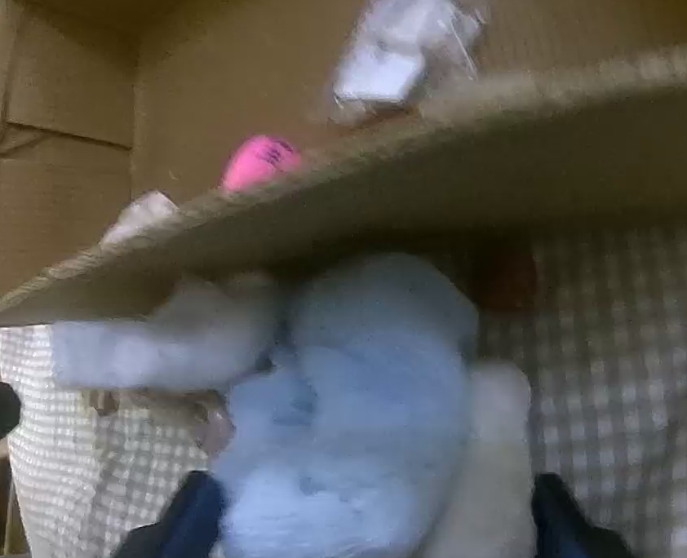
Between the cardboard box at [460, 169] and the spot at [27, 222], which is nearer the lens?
The cardboard box at [460, 169]
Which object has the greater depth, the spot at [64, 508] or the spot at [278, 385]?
The spot at [64, 508]
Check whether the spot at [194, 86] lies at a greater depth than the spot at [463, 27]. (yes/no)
Yes
